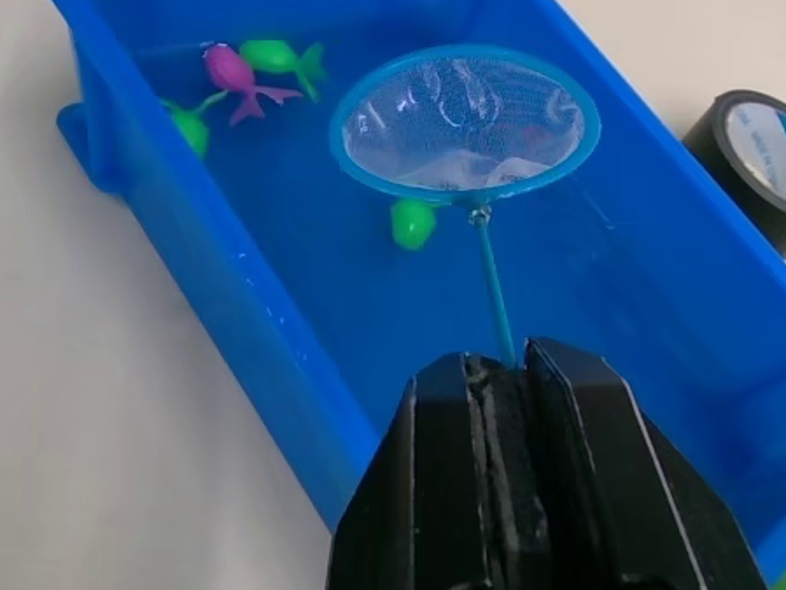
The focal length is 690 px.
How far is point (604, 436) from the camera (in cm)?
6.6
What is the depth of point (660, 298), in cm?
28.8
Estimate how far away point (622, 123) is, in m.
0.268
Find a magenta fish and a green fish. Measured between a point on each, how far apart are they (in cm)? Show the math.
Magenta fish: pixel (233, 74), depth ≈ 25.7 cm
Green fish: pixel (410, 223), depth ≈ 25.1 cm
Difference in the image plane ≈ 8.9 cm
Depth difference = 25.7 − 25.1 = 0.6 cm
Distance = √(difference in the image plane² + depth difference²) = √(8.9² + 0.6²) = 8.9 cm
